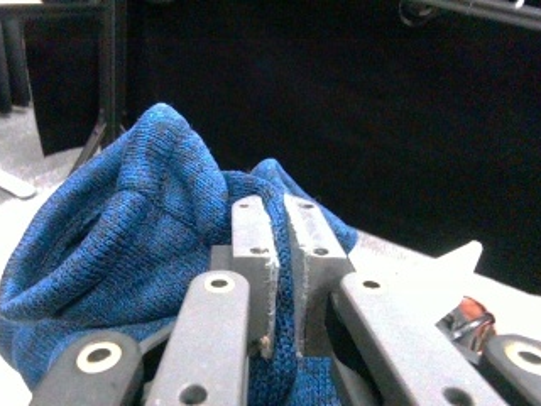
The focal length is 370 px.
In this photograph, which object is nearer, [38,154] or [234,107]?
[234,107]

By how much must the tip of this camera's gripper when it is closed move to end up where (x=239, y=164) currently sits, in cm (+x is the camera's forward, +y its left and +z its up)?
(142.1, 13.4, 16.7)

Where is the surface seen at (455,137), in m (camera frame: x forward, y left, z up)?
(1.261, -0.607, 0.215)

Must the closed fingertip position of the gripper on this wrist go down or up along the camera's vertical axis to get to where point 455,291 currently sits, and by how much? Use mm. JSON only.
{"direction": "down", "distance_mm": 67}

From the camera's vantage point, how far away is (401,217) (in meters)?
1.427

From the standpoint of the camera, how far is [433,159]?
1311 mm

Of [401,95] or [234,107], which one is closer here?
[401,95]

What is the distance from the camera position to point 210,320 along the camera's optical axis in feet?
0.215

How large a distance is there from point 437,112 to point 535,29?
0.313 meters

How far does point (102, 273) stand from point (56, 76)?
1538mm

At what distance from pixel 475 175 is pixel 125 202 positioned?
1392 mm

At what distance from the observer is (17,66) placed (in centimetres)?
191.9

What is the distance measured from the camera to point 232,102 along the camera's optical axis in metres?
1.427

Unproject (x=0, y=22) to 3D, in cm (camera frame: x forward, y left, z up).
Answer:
(174.5, 137.2, 91.9)

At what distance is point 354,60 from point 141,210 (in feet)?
4.153

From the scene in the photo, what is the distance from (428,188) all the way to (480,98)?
13.01 inches

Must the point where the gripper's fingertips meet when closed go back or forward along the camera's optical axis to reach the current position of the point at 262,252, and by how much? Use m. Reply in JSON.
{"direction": "back", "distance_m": 0.025}

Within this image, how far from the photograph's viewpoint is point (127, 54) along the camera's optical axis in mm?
1466

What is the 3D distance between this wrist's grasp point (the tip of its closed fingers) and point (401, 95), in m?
1.269

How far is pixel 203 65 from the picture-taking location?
139.5 cm

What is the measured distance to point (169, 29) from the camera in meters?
1.372

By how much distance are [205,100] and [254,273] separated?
1459 millimetres

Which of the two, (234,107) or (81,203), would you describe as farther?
(234,107)

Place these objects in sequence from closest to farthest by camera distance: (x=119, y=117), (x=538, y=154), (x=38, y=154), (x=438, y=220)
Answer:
1. (x=538, y=154)
2. (x=438, y=220)
3. (x=119, y=117)
4. (x=38, y=154)

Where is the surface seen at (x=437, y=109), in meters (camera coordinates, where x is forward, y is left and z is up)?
(1.241, -0.539, 0.307)

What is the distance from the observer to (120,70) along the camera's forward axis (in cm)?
142.1

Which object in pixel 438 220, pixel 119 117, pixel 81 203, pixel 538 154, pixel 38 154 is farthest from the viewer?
pixel 38 154
